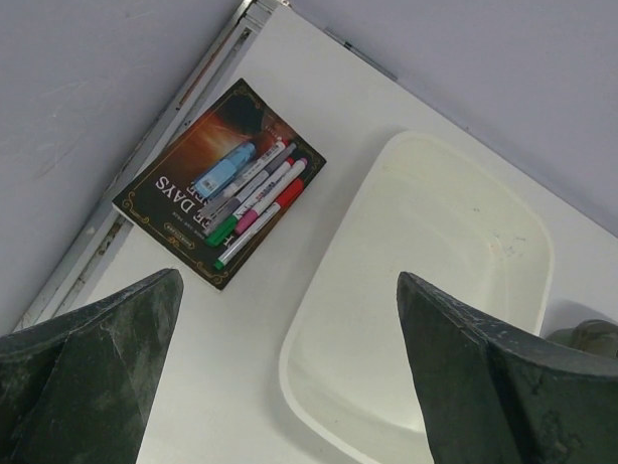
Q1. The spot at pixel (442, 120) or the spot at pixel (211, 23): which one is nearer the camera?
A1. Between the spot at pixel (442, 120) and the spot at pixel (211, 23), the one closer to the camera is the spot at pixel (211, 23).

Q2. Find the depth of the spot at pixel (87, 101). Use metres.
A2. The distance from the camera to the spot at pixel (87, 101) is 0.280 meters.

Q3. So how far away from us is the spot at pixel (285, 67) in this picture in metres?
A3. The spot at pixel (285, 67) sits 0.515 meters from the camera.

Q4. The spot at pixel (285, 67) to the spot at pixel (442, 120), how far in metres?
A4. The estimated distance from the spot at pixel (442, 120) to the spot at pixel (285, 67) is 0.246 meters.

